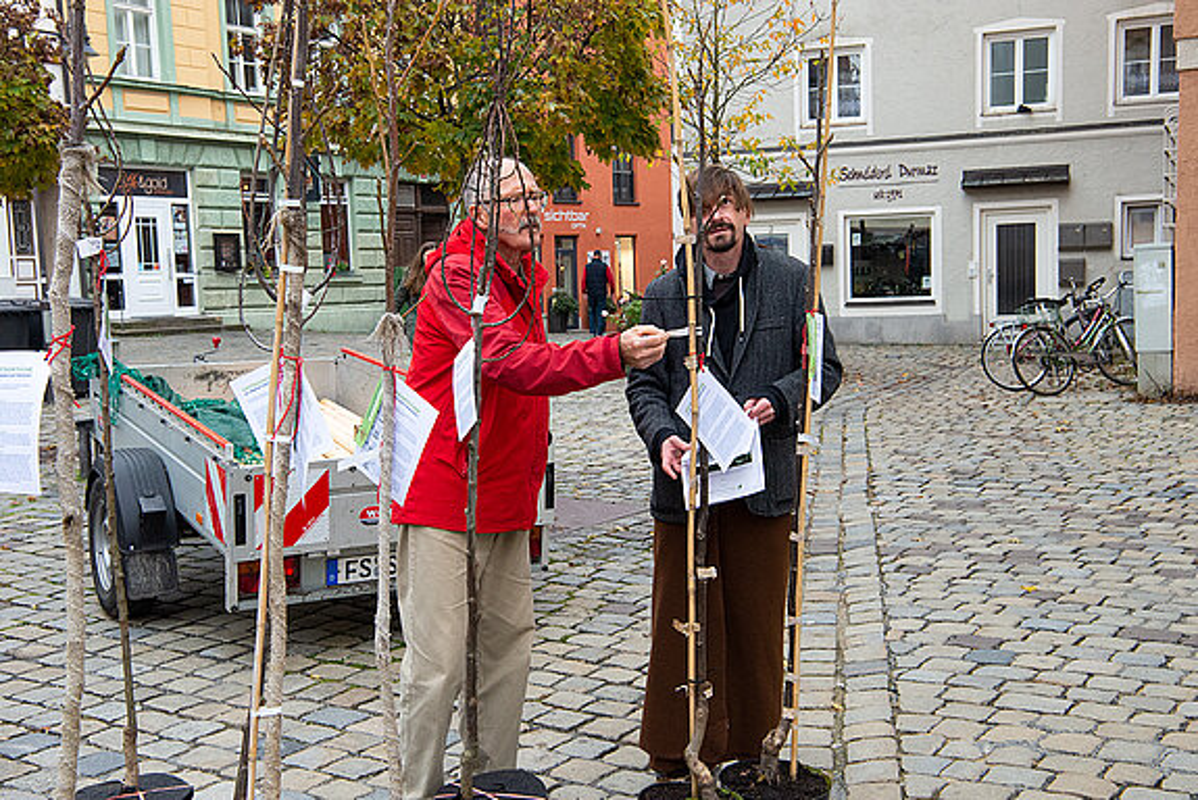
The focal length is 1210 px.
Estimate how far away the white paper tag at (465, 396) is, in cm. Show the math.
Edge pixels: (463, 345), (465, 437)
Actual span ≈ 22.5 cm
Span in pixels = √((465 - 463)² + (437 - 345)²) = 92 px
Depth = focal length × actual span / span in pixels = 1210 × 22.5 / 92 = 295.9 cm
